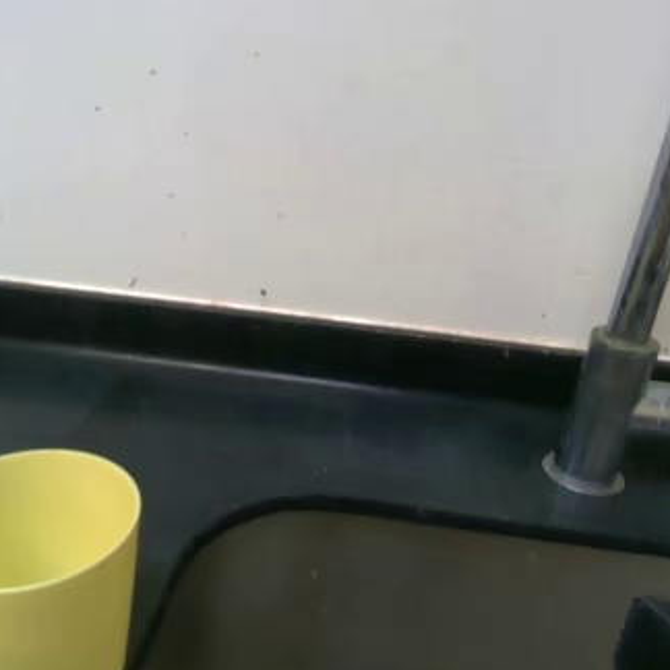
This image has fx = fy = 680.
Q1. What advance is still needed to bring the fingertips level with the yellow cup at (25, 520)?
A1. 137 mm.

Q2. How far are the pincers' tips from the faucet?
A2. 342 mm.

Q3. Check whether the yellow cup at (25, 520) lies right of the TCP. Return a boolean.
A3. False

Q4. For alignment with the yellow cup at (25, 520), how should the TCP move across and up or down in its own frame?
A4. Left 109 mm, then down 105 mm.

